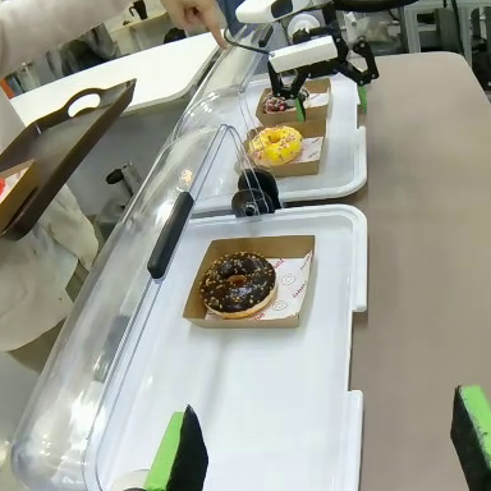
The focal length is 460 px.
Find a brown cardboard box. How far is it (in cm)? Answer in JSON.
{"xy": [287, 247], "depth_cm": 58.4}
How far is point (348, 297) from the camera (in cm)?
51.7
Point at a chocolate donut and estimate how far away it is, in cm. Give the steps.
Pixel: (238, 285)
Edges: (200, 285), (274, 285)
Size in pixels = 274 - 200 = 74 px
Physical size ~ 9.1 cm
Distance = focal length * physical size / size in pixels = 460 * 9.1 / 74 = 56.6 cm
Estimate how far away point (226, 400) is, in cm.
46.9
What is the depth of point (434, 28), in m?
3.113
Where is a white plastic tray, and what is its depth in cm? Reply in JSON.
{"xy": [272, 400], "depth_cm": 45.9}
